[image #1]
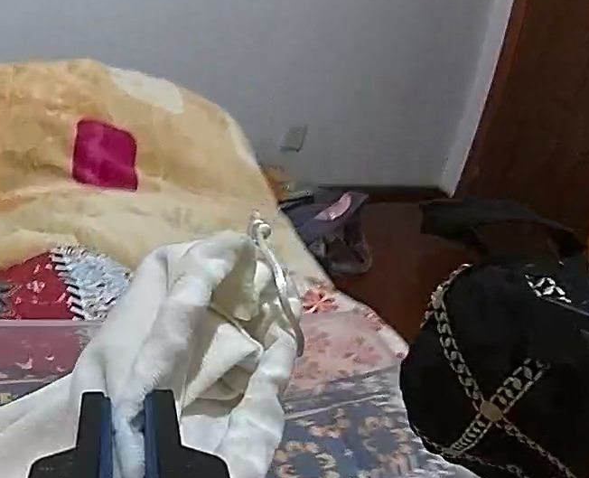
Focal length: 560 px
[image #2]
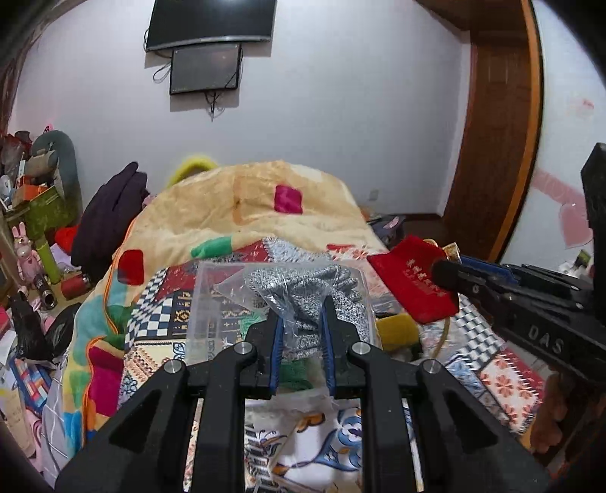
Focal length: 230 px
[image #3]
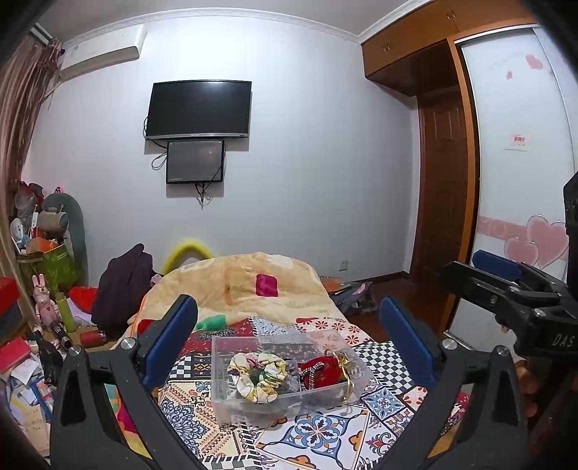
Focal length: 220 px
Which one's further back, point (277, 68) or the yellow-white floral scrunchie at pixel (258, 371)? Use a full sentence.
As for point (277, 68) and the yellow-white floral scrunchie at pixel (258, 371), the farther away is point (277, 68).
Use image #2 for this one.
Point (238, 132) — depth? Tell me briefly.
In camera coordinates, point (238, 132) has a depth of 1.24m.
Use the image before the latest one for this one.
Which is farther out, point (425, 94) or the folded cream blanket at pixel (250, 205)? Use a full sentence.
Looking at point (425, 94) and the folded cream blanket at pixel (250, 205), the one further back is point (425, 94).
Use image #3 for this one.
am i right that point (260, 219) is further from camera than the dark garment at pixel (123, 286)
yes
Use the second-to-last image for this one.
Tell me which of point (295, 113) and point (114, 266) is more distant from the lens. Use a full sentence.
Of point (295, 113) and point (114, 266), the more distant from the viewpoint is point (295, 113).
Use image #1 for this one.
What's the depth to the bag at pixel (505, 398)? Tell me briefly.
The depth of the bag at pixel (505, 398) is 0.16m.
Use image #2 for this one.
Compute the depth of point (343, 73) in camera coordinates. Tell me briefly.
In camera coordinates, point (343, 73) has a depth of 1.18m.
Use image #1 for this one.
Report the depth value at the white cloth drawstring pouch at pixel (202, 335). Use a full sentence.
The camera is separated from the white cloth drawstring pouch at pixel (202, 335) by 0.14m.
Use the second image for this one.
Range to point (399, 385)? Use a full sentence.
The distance from the camera to point (399, 385) comes out to 0.06m.
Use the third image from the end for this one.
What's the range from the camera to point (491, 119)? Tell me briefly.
The camera depth at point (491, 119) is 2.18m.
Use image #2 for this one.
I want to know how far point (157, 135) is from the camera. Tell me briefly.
The photo places point (157, 135) at a depth of 1.07m.
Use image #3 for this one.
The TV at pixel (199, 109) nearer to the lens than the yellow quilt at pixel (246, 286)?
no
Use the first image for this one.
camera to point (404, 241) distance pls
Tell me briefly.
Point (404, 241) lies at roughly 2.08m from the camera.
